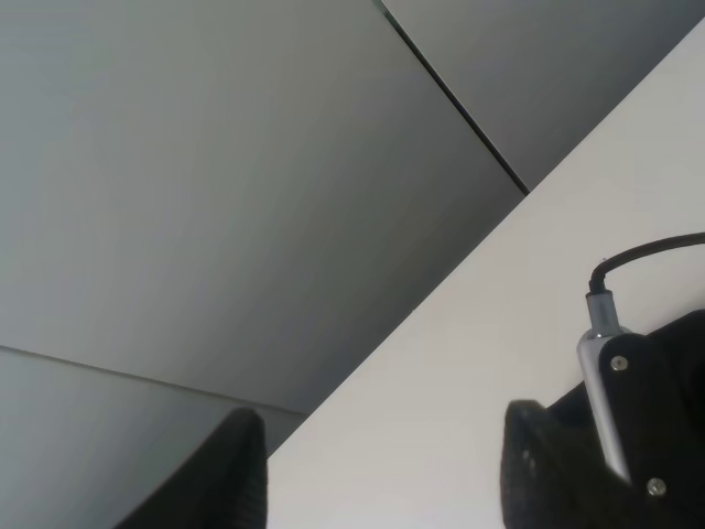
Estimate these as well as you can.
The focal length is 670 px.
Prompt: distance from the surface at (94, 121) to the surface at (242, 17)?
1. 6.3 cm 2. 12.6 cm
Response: 2. 12.6 cm

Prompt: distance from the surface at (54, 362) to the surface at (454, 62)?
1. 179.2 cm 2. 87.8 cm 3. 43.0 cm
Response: 3. 43.0 cm

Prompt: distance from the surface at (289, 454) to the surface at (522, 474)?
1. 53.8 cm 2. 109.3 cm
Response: 1. 53.8 cm

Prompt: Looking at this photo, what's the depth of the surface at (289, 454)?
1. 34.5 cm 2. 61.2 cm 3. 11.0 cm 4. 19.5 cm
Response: 2. 61.2 cm

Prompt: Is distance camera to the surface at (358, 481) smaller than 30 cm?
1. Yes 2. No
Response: 2. No

